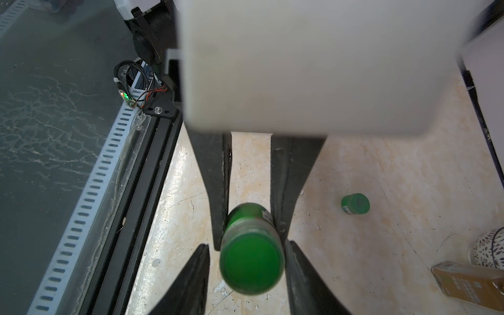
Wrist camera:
Operator: Considering only the lid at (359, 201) and the green jar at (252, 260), is the green jar in the foreground or the background?
1) the background 2) the foreground
Robot: 2) the foreground
Operator: In a per-half count of items, which half's total, right or left, does the lid not add to?
1) left 2) right
Robot: 1) left
Operator: With one ping from a sonar on the camera, would it pick up the echo off the green jar after the one off the lid?
1) yes 2) no
Robot: 2) no
Operator: To grab the lid, should the gripper head left or right in the camera's view?
1) right 2) left
Robot: 1) right
